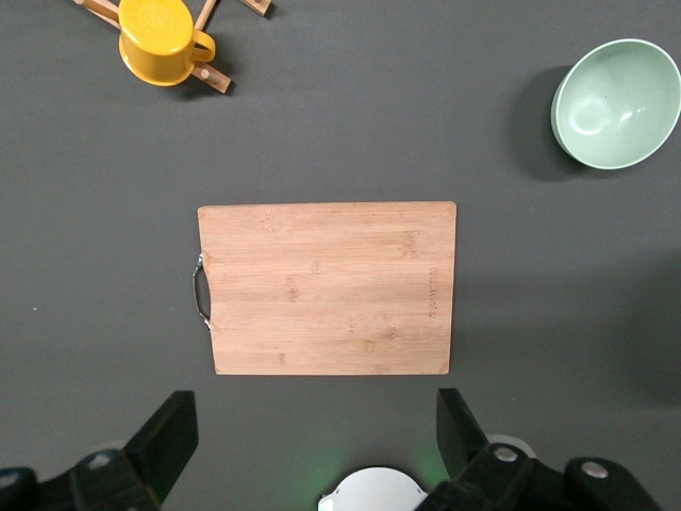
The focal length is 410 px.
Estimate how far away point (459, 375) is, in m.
0.585
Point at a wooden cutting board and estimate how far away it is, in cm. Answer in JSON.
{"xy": [322, 287], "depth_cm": 55.2}
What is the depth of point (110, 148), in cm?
52.7
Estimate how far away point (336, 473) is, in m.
0.630
